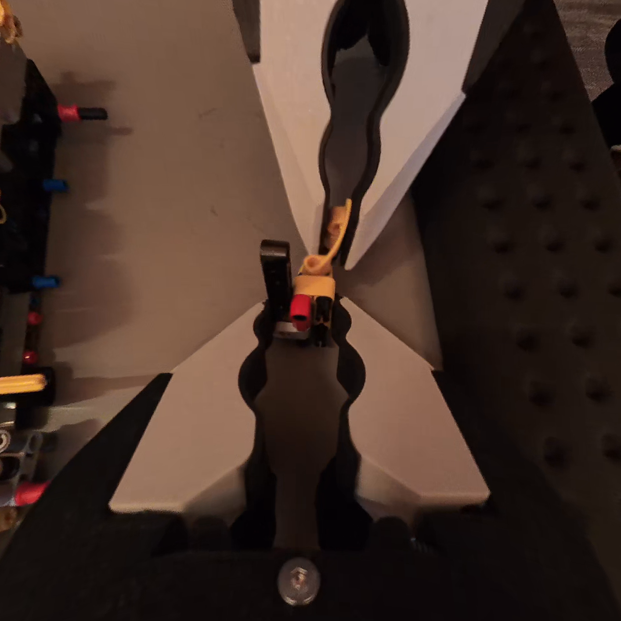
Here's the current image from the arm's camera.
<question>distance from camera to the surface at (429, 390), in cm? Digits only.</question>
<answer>9</answer>
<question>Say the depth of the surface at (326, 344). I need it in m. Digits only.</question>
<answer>0.14</answer>
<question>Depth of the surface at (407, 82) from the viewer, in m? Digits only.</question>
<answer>0.11</answer>
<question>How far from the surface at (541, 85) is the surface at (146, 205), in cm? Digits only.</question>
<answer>21</answer>
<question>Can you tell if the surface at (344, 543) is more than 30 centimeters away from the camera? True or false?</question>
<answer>false</answer>
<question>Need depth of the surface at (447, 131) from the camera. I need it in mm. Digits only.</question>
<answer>177</answer>
